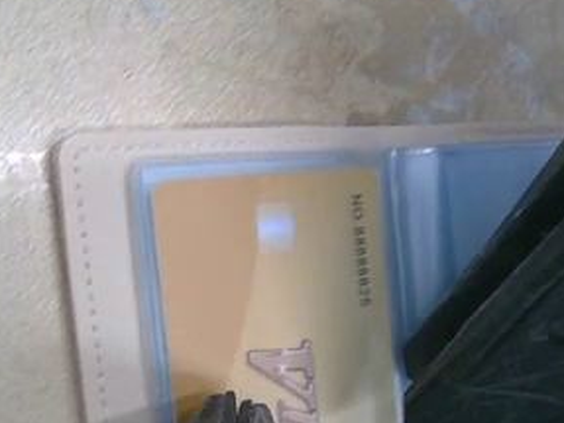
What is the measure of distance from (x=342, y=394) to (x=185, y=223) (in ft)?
0.167

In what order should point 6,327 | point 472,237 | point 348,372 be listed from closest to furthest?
point 6,327, point 348,372, point 472,237

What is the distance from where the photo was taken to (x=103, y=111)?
14.9 cm

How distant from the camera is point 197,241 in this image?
0.154 metres

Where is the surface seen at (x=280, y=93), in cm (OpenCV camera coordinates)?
(0.0, -2.5, 17.0)

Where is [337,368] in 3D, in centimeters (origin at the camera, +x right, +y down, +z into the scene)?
(1.2, 3.4, 16.5)

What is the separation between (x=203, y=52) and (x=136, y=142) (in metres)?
0.025

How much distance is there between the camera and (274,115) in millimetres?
169

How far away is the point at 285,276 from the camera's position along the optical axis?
0.527 ft

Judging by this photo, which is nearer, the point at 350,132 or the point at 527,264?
the point at 527,264

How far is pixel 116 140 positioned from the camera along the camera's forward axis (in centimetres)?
14.9

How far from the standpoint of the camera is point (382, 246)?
0.173m

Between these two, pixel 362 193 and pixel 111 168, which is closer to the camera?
pixel 111 168

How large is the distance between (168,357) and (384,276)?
0.053m

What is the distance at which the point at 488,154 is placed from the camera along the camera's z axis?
0.633ft

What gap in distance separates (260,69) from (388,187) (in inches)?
1.53

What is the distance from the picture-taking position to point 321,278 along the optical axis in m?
0.165

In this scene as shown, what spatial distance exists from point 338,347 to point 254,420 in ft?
0.143

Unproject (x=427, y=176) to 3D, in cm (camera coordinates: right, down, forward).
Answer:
(3.4, -0.8, 18.2)

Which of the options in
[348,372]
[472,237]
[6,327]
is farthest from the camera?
[472,237]

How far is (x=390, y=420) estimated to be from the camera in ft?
0.561

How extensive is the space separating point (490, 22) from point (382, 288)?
82mm

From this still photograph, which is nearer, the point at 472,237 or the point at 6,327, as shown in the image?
the point at 6,327
